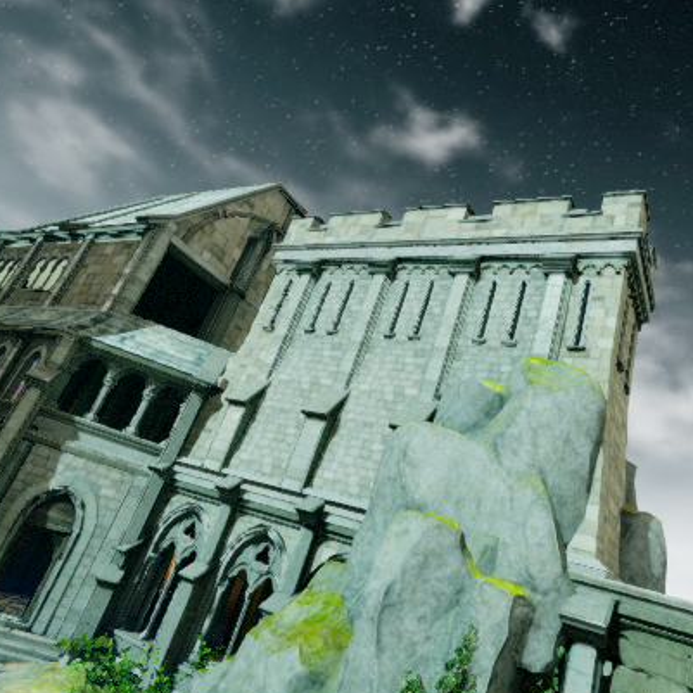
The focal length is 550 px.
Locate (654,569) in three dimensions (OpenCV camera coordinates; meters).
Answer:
(8.55, 6.18, 14.48)

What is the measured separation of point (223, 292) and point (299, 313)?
6.73 metres

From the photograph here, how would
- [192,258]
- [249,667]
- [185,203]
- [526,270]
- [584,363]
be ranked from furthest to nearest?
[185,203] > [192,258] > [526,270] > [584,363] > [249,667]

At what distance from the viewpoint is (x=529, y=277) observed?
53.2 ft

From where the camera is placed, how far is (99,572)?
1794cm

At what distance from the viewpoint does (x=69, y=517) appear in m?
19.0

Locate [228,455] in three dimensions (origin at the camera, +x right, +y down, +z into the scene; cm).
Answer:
(-363, 348, 1859)

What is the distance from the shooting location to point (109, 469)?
1952 cm

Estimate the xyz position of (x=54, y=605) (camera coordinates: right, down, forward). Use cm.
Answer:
(-854, 773, 1815)

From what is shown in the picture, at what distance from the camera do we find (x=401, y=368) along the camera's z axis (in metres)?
17.1

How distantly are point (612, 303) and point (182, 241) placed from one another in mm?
17423

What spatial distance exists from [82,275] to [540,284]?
19159mm

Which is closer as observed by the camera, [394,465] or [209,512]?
[394,465]

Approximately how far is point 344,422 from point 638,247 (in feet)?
33.2

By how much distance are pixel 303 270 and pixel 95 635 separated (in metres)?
13.3

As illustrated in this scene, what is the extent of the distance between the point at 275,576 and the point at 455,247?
11366 millimetres

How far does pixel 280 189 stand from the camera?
28506 mm

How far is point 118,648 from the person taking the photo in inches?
691

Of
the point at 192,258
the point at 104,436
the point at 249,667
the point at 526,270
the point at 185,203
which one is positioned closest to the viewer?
the point at 249,667

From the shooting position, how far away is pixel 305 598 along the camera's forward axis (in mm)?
13878

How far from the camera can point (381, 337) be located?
59.9 ft

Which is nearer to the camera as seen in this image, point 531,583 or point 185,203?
point 531,583

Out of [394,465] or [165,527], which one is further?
[165,527]
